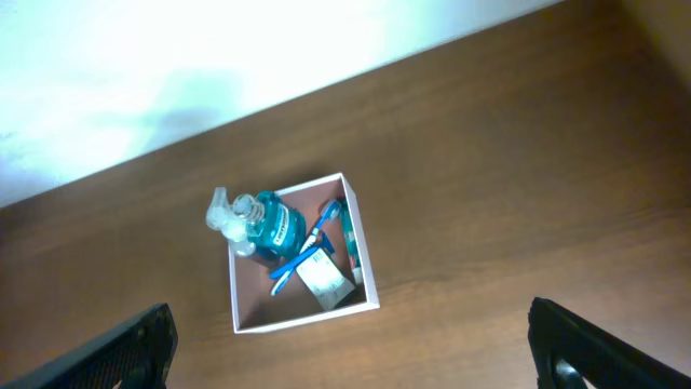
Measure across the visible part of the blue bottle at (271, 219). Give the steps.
Actual size ≈ 6.9 cm
Opposite edges: (253, 242), (284, 204)
Size in the image = sqrt((284 - 253)^2 + (242 - 204)^2) = 49 px
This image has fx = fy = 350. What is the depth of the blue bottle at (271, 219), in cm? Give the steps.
Distance = focal length * actual size / size in the image = 350 * 6.9 / 49 = 49.3 cm
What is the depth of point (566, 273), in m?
0.482
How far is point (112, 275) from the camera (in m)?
0.674
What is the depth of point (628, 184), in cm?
50.3
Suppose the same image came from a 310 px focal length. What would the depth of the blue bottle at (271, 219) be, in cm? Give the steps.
Distance = focal length * actual size / size in the image = 310 * 6.9 / 49 = 43.7 cm
